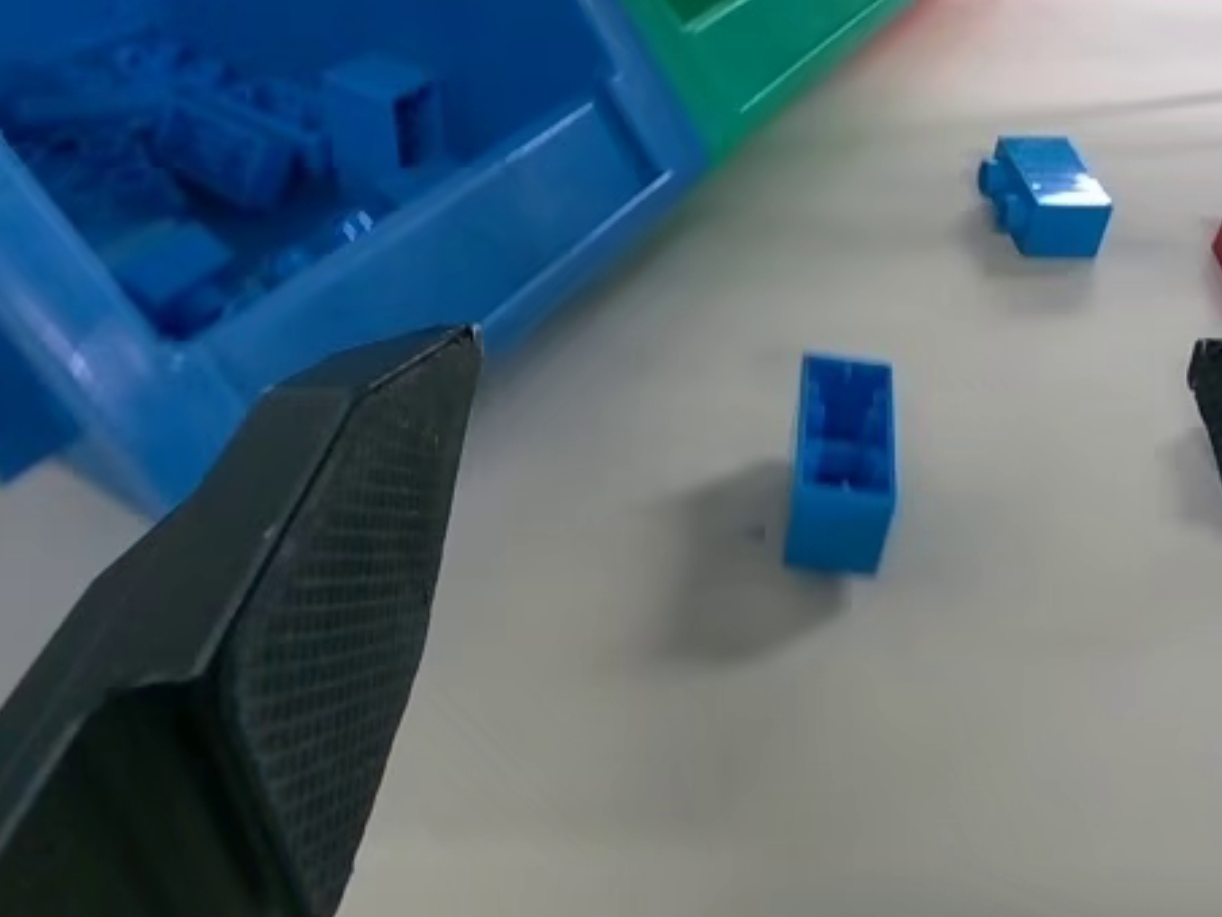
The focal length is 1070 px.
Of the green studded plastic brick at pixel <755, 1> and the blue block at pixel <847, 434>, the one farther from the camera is the green studded plastic brick.
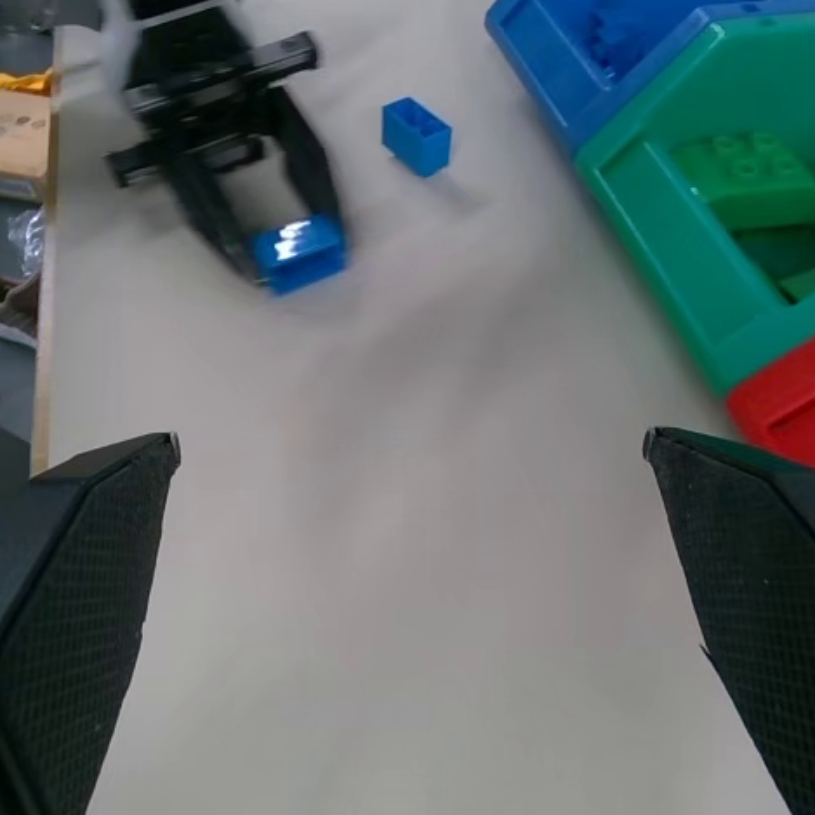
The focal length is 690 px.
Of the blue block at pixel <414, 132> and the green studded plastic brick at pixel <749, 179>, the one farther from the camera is the blue block.
